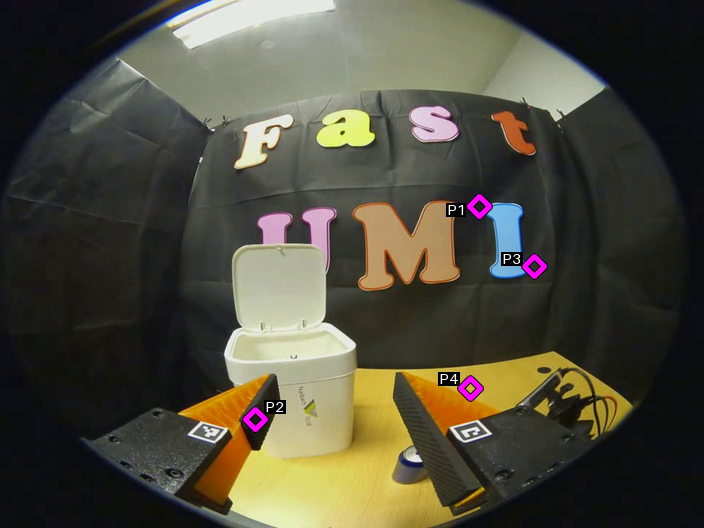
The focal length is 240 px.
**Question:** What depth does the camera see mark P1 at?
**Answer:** 0.643 metres

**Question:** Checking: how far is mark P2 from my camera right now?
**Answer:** 0.085 metres

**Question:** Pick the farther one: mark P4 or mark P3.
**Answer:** Mark P3

